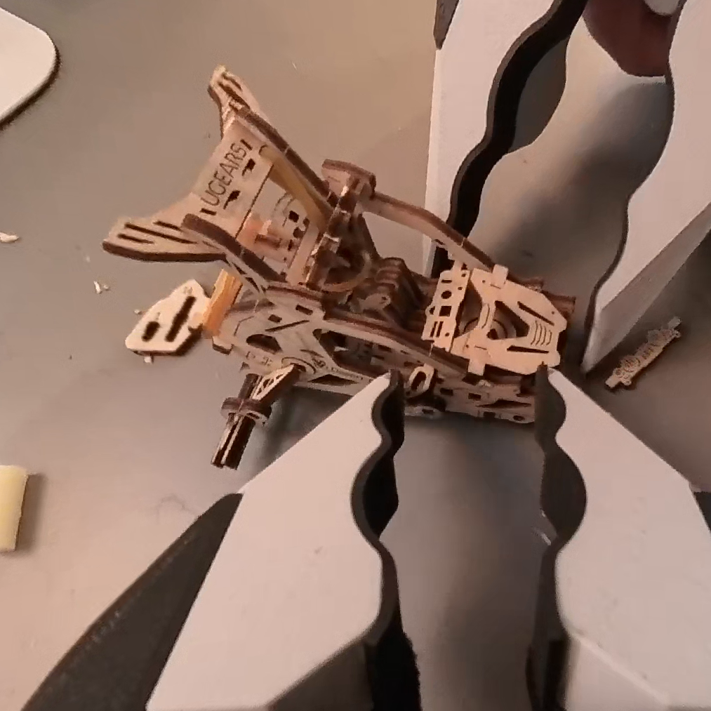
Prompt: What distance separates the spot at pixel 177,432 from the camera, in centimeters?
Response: about 19.8 cm

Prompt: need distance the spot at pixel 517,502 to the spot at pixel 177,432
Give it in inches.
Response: about 4.4 in

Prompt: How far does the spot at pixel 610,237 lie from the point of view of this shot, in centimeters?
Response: about 19.0 cm

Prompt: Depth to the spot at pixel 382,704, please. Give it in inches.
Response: about 5.5 in

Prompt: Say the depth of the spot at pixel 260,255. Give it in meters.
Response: about 0.144 m

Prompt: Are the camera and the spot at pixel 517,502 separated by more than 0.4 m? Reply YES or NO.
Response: NO

